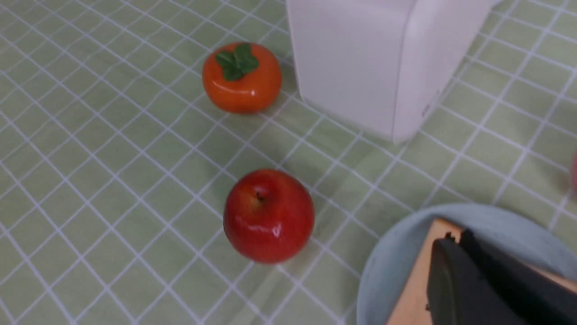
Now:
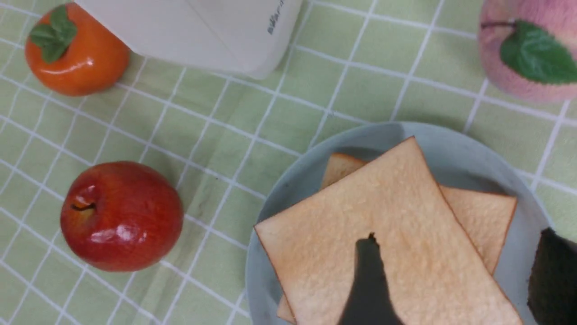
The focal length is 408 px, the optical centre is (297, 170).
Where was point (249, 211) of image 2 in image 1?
[361, 243]
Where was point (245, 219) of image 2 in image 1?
[356, 249]
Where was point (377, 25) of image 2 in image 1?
[485, 135]
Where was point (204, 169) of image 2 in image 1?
[327, 199]
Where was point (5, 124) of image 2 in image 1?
[141, 113]
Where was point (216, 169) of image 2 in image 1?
[338, 201]
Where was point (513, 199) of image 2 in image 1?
out of view
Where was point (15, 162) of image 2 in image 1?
[144, 147]
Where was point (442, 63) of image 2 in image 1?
[534, 176]
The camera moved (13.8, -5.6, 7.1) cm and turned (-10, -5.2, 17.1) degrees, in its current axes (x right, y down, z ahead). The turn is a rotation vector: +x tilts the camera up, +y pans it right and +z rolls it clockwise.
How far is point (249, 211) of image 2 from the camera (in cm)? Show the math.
Match in image 1: (361, 243)
Lens distortion: small
Corrected for the turn = (361, 243) rotated by (10, 5.2, -17.1) degrees = (407, 145)
Disparity in x = 407 - 249 = 158 px
Pixels from centre = 407 - 297 = 110 px
Depth = (focal length · move right - pixels from centre · move ahead) / disparity = (408 · 13.8 - 110 · 7.1) / 158 = (5630.4 - 781) / 158 = 4849.4 / 158 = 30.7 cm
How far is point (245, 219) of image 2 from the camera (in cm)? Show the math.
Match in image 1: (356, 249)
Lens distortion: small
Corrected for the turn = (356, 249) rotated by (10, 5.2, -17.1) degrees = (403, 152)
Disparity in x = 403 - 245 = 158 px
Pixels from centre = 403 - 297 = 106 px
Depth = (focal length · move right - pixels from centre · move ahead) / disparity = (408 · 13.8 - 106 · 7.1) / 158 = (5630.4 - 752.6) / 158 = 4877.8 / 158 = 30.9 cm
